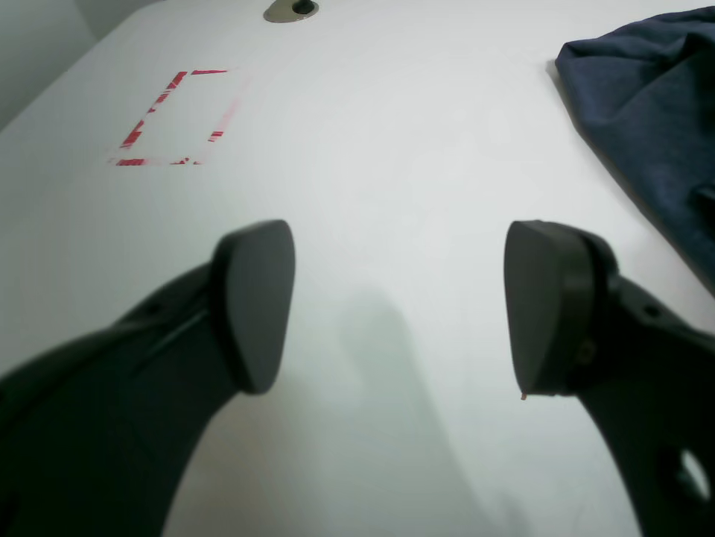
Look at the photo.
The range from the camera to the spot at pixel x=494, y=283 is 20.8 cm.
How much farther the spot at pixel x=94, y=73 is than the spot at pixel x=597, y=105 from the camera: 19.8 cm.
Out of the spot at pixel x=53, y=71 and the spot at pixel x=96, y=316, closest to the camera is the spot at pixel x=96, y=316.
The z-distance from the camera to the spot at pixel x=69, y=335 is 24.3 cm.
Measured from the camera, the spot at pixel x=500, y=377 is 17.6 cm away.
